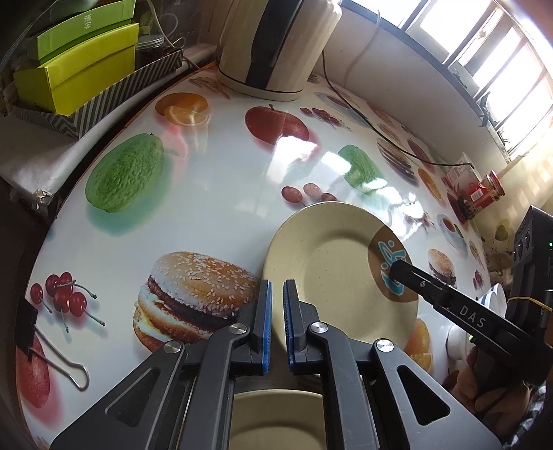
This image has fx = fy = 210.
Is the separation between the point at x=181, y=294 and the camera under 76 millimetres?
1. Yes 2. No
2.
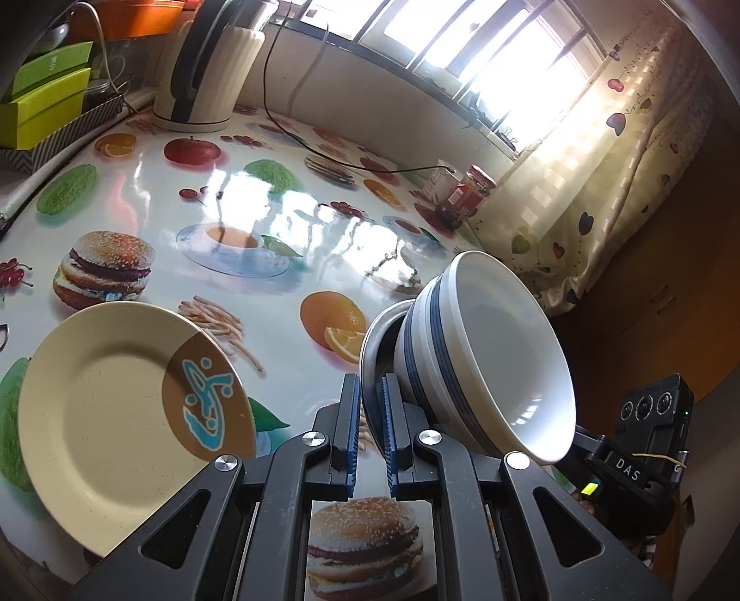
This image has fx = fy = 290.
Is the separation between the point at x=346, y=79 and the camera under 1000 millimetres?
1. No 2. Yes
2.
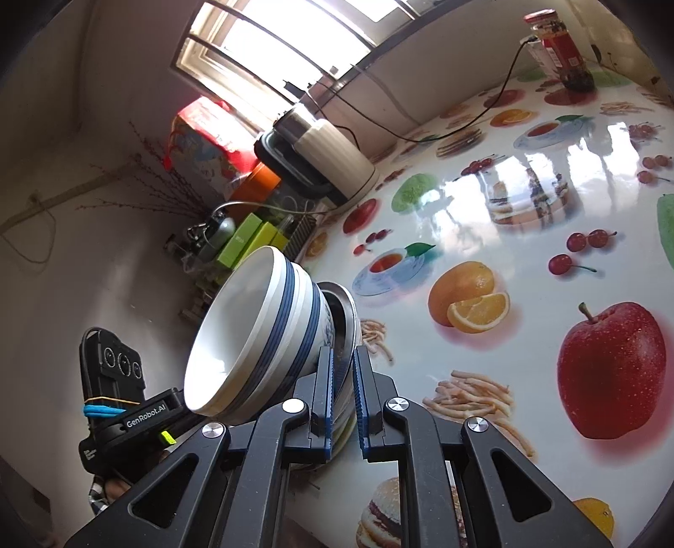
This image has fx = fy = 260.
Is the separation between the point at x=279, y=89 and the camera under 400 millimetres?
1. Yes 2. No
2.
